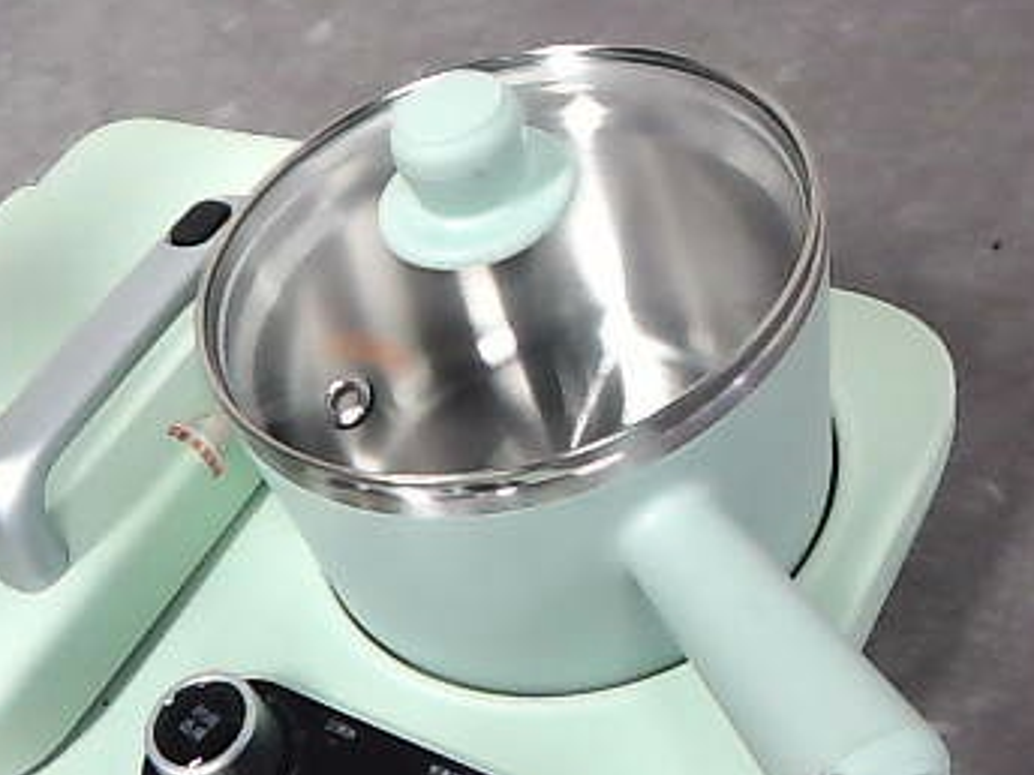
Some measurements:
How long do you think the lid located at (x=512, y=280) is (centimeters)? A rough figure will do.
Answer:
15 cm
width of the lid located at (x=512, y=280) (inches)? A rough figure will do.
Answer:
4 in
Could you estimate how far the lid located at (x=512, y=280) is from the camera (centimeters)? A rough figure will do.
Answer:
31 cm
